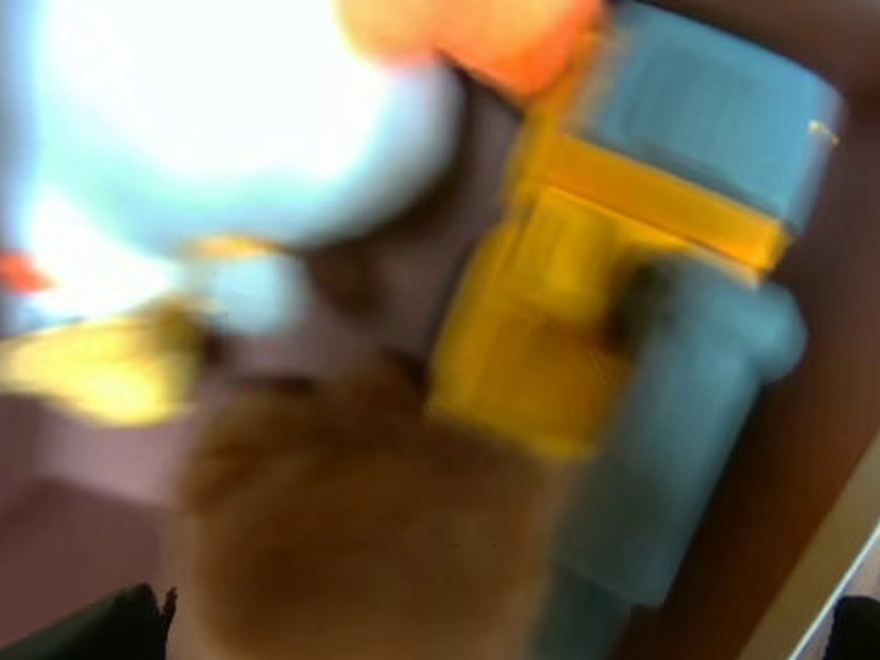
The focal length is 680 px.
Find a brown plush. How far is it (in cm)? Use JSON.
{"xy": [367, 516], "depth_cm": 14.9}
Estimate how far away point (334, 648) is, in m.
0.145
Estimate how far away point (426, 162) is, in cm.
13.1
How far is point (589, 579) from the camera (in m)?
0.132
